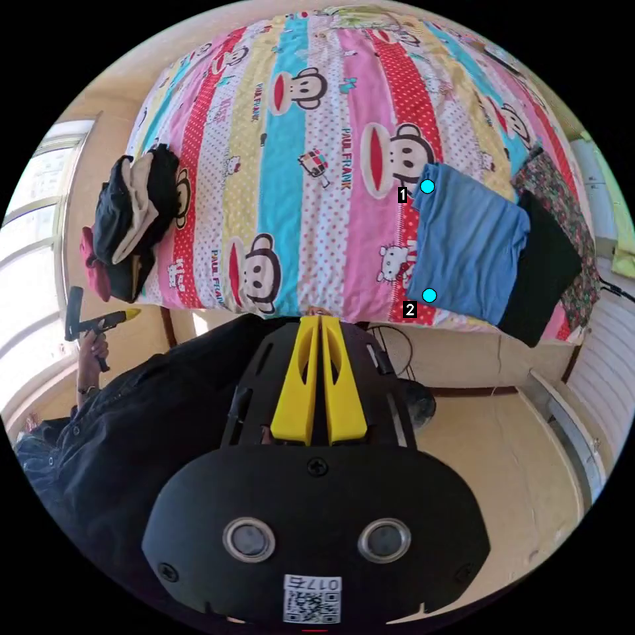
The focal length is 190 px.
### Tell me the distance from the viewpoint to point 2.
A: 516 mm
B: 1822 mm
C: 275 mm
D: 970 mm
C: 275 mm

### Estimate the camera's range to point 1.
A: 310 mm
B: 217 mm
B: 217 mm

